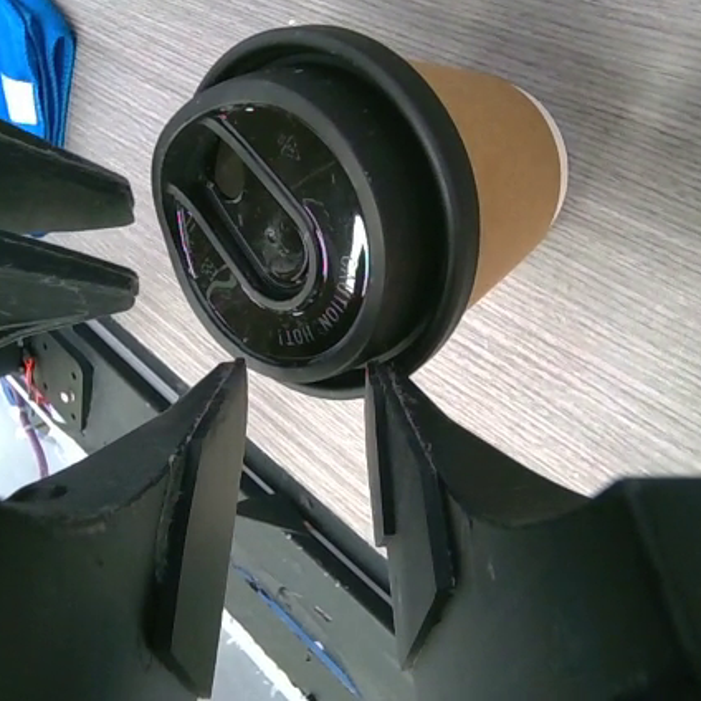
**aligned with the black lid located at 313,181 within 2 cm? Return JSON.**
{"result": false}

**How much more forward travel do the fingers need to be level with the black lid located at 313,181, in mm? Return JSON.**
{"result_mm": 24}

